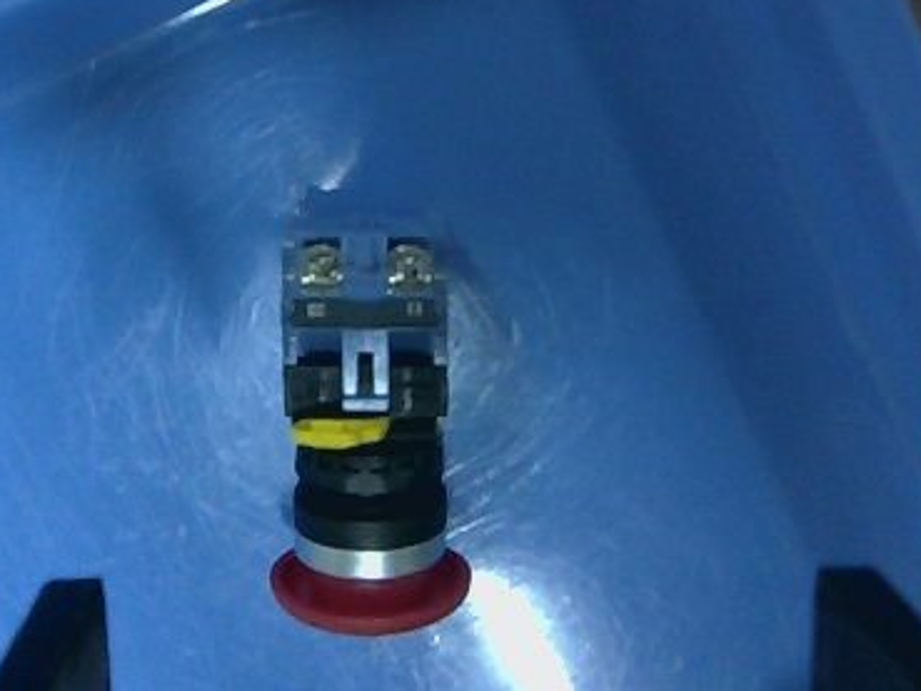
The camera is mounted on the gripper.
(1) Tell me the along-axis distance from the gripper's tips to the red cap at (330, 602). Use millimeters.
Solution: 48 mm
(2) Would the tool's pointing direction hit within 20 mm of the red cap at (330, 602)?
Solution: Nope
